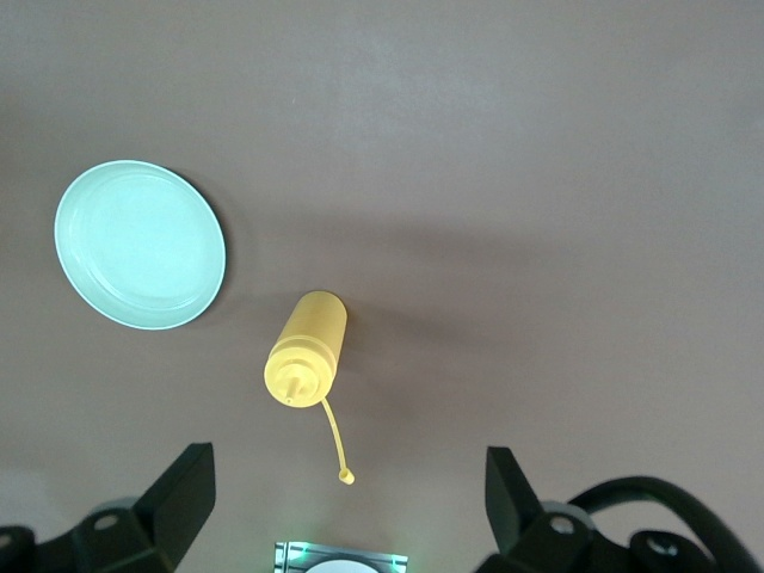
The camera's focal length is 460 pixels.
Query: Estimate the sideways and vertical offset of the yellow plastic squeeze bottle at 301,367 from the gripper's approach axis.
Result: left 2.4 inches, then down 1.4 inches
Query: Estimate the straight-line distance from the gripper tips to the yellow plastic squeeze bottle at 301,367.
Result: 9.8 inches
